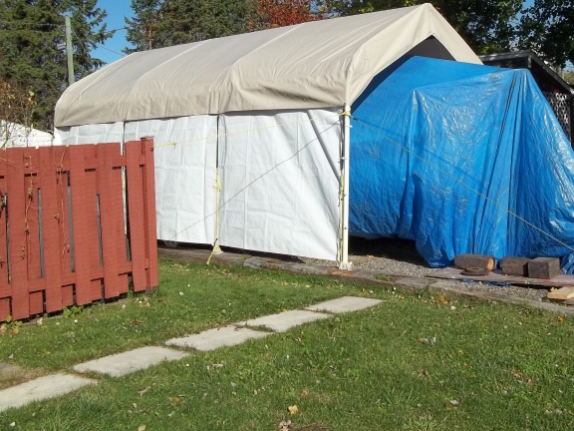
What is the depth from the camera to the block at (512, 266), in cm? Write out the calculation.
Opposite edges: (499, 265), (528, 267)
Real size parallel to the image plane ≈ 27.8 cm
Apparent size = √((528 − 499)² + (267 − 265)²) = 29 px
Focal length ≈ 740 px
Distance = focal length × real size / apparent size = 740 × 27.8 / 29 = 709.4 cm
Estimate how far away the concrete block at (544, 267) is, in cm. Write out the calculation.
Opposite edges: (527, 268), (561, 268)
Real size parallel to the image plane ≈ 31.4 cm
Apparent size = 561 − 527 = 34 px
Distance = focal length × real size / apparent size = 740 × 31.4 / 34 = 683.4 cm
